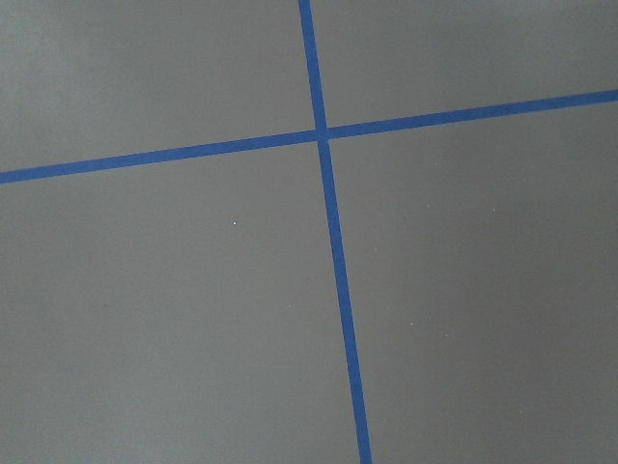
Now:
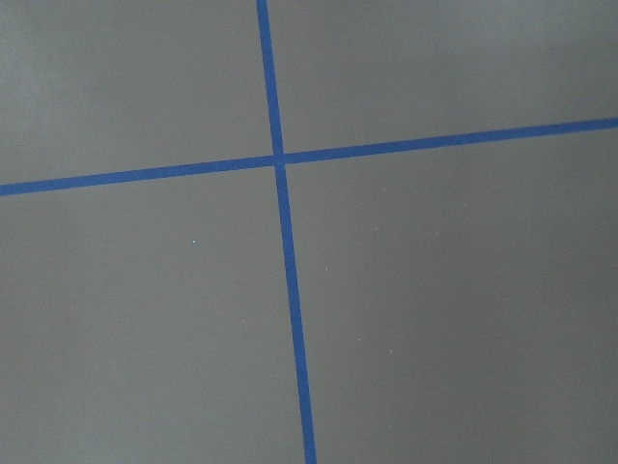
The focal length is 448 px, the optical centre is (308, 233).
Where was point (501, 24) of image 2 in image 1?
out of view
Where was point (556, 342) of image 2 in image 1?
out of view
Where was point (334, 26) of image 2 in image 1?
out of view
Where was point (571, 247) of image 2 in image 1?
out of view
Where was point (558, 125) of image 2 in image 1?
out of view
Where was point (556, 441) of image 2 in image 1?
out of view
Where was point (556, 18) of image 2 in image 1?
out of view
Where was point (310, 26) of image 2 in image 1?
out of view
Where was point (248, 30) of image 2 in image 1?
out of view
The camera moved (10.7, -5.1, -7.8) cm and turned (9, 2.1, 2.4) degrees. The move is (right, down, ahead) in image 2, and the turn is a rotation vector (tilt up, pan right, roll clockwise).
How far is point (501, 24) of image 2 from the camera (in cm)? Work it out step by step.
In image 1: out of view, so can't triangulate
Depth ≈ 42.8 cm
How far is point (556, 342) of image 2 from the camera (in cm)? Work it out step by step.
In image 1: out of view, so can't triangulate
Depth ≈ 41.3 cm
